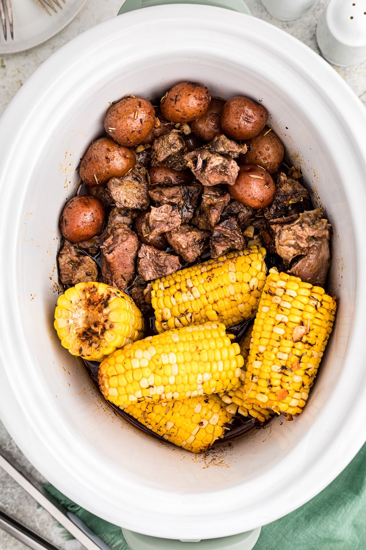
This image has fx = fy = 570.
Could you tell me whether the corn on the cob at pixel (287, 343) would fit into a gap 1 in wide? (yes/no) No.
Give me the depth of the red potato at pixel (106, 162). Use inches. 17.2 in.
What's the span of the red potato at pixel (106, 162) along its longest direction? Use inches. 1.8 in.
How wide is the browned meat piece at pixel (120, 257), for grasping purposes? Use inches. 1.0 in.
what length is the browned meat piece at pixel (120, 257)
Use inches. 2.0 in.
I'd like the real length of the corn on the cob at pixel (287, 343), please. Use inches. 3.7 in.
